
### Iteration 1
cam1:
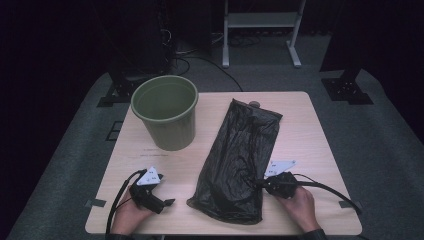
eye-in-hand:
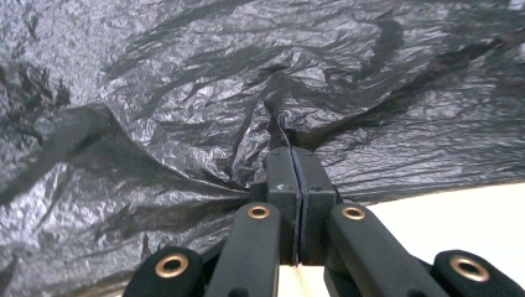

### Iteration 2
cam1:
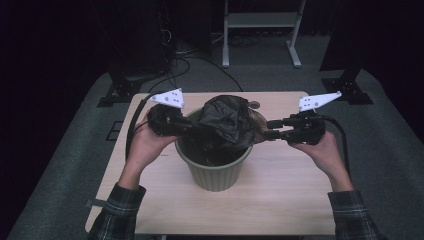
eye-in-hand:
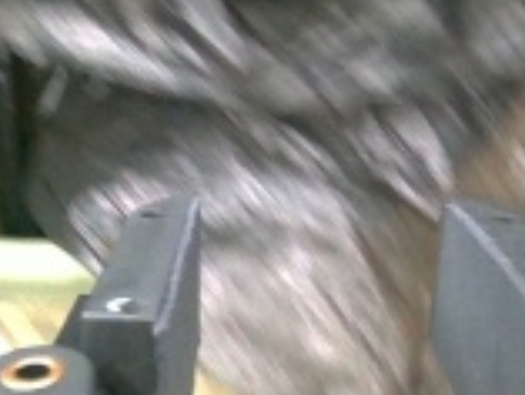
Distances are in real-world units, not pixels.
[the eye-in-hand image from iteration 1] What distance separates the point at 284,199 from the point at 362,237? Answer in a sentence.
The straight-line distance between the point at 284,199 and the point at 362,237 is 1 in.
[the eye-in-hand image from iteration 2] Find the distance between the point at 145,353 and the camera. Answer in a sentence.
The estimated depth of the point at 145,353 from the camera is 3 in.
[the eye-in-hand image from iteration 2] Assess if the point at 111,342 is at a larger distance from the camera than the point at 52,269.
No.
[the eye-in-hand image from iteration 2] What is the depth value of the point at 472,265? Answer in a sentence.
Along the camera's viewing axis, the point at 472,265 is 4 in out.
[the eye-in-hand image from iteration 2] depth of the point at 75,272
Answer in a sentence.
In camera coordinates, the point at 75,272 has a depth of 6 in.
